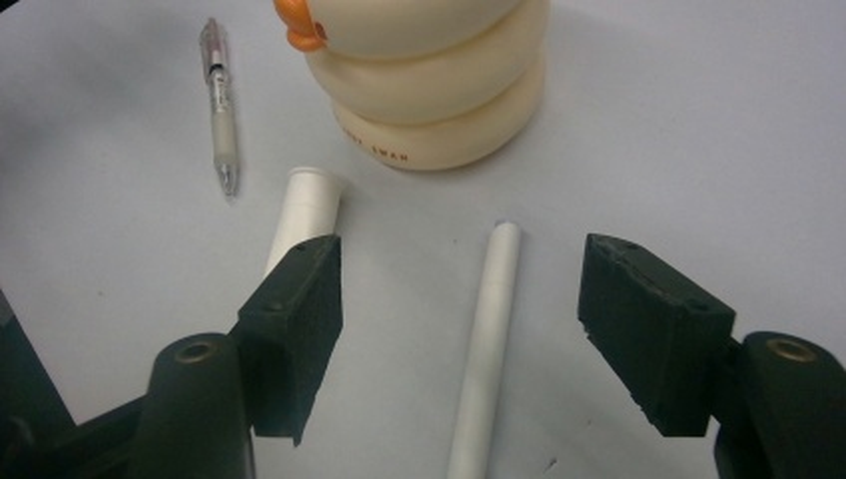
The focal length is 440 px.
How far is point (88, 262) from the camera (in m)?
0.225
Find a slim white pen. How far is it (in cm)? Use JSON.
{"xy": [212, 36], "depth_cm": 27.8}
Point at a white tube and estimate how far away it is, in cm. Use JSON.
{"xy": [485, 354], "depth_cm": 16.2}
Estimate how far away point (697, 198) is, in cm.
17.4
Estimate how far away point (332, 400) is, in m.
0.168
